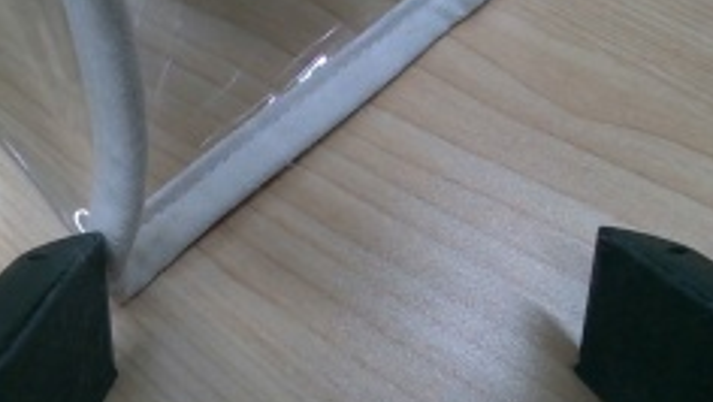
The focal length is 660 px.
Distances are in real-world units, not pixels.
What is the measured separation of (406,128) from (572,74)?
0.04 meters

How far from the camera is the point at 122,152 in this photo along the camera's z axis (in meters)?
0.09

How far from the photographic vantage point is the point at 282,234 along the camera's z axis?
0.382 feet

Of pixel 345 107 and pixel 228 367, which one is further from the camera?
pixel 345 107

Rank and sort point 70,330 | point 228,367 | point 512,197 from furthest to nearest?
point 512,197
point 228,367
point 70,330

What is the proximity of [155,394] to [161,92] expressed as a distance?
6.1cm

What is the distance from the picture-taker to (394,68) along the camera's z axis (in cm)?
13.7

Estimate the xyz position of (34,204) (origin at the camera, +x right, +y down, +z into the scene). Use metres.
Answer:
(-0.058, 0.000, 0.114)

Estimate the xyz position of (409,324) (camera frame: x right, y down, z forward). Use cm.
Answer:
(0.9, 2.1, 11.0)

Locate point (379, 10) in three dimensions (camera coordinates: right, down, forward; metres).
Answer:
(0.005, -0.042, 0.147)

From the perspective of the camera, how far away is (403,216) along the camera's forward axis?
0.396 ft

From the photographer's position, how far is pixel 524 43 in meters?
0.15

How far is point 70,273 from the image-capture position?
0.243 feet

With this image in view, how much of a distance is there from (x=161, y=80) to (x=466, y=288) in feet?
0.24

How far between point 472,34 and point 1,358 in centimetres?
11.7

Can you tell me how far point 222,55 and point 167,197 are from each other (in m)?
0.04

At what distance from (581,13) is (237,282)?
98 millimetres

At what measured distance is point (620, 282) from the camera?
0.09 metres

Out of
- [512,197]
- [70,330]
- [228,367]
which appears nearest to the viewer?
[70,330]

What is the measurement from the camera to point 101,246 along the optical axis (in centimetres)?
8.6

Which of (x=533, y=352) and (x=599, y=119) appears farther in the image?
(x=599, y=119)

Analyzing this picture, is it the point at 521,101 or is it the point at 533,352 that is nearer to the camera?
the point at 533,352

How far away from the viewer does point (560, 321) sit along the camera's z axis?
114mm
